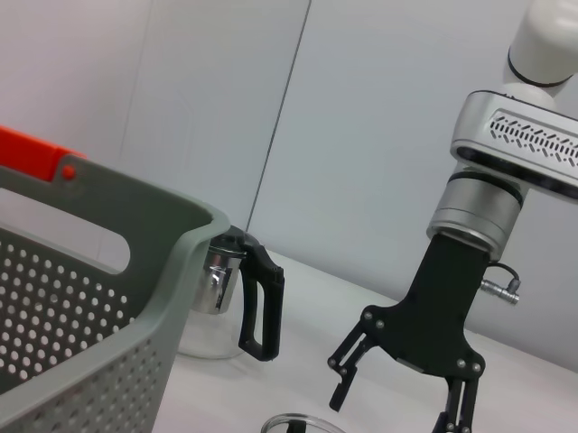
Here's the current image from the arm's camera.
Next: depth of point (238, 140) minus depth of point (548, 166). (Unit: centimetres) About 46.1 cm
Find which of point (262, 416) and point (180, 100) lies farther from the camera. Point (180, 100)
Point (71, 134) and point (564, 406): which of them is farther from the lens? Point (564, 406)
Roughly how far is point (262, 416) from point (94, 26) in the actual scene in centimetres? About 37.6 cm
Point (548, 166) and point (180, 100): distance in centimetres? About 42.7 cm
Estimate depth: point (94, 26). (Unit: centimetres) About 49.6 cm
